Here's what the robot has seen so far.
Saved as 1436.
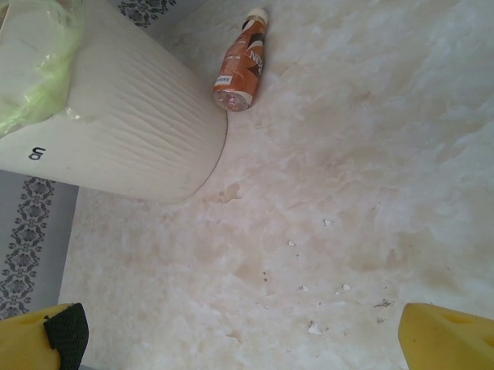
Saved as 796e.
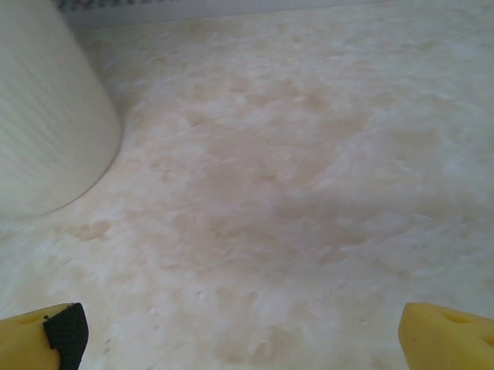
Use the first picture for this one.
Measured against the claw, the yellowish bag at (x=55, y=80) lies left.
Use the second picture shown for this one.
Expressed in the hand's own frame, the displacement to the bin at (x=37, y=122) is 0.200 m left, 0.004 m up and 0.246 m forward.
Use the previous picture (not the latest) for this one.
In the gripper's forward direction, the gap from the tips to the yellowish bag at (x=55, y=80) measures 0.251 m.
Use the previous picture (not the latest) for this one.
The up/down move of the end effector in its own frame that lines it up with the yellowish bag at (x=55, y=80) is 0.043 m up.
